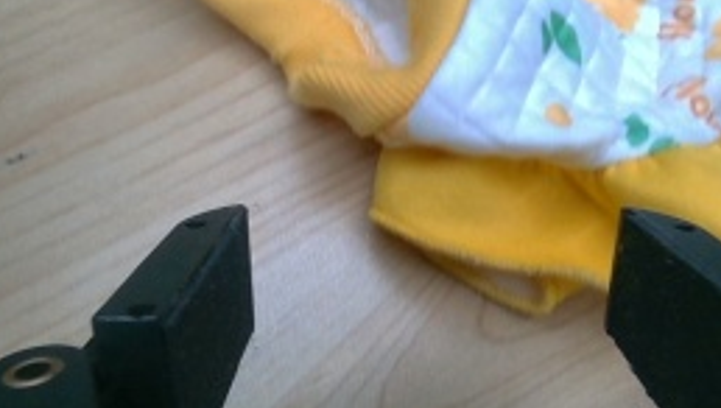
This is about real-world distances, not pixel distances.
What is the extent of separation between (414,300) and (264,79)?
7.7 centimetres

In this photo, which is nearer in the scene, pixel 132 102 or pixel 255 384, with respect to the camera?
pixel 255 384

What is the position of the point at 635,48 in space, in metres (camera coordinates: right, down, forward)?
(0.072, -0.040, 0.157)

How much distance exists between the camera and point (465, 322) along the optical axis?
5.34 inches

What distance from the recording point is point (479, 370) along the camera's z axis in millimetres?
130

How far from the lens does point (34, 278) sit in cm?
13.8

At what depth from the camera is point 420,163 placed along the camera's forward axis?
0.14m

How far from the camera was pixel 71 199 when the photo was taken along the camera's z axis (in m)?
0.15

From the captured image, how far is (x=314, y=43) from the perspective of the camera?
16.4cm

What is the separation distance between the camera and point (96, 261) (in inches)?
5.54

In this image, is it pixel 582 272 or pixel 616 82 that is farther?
pixel 616 82

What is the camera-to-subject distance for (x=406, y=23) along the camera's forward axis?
6.59 inches

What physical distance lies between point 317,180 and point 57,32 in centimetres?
9.3

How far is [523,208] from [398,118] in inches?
1.38

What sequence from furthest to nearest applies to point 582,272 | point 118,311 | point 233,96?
1. point 233,96
2. point 582,272
3. point 118,311

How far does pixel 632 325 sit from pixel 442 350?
2.05 inches

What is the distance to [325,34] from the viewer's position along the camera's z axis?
0.543ft

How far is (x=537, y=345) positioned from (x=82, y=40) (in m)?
0.15

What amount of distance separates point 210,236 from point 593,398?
0.09m

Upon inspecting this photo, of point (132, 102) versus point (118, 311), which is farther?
point (132, 102)

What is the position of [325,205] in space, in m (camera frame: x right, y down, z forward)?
(-0.009, 0.000, 0.151)

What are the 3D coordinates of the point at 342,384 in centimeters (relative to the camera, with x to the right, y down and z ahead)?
(-0.4, 3.8, 12.8)

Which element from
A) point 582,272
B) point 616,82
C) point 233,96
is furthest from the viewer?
point 233,96
